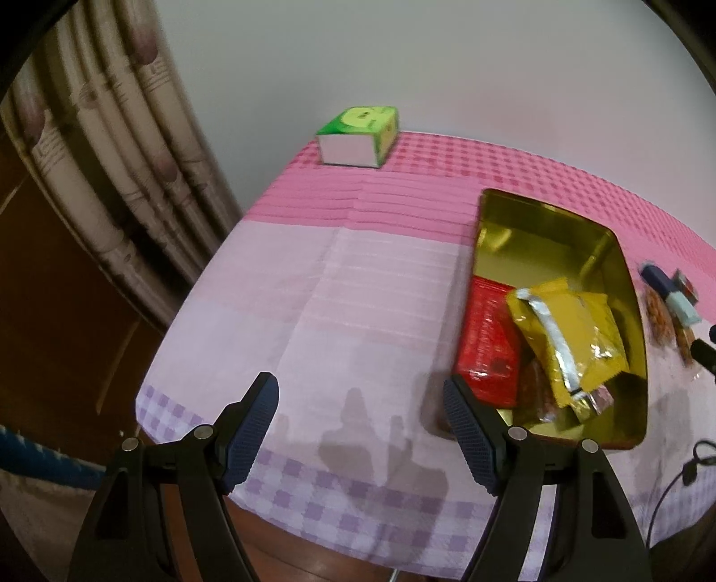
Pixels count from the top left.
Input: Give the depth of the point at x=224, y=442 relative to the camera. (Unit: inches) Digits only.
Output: 2.6
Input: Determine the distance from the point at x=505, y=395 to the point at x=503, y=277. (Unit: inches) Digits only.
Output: 4.7
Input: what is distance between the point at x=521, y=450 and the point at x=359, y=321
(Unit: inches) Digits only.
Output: 7.3
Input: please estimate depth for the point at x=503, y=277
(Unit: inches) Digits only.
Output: 9.5
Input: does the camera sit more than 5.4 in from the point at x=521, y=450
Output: No
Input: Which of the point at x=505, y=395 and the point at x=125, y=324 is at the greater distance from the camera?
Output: point at x=125, y=324
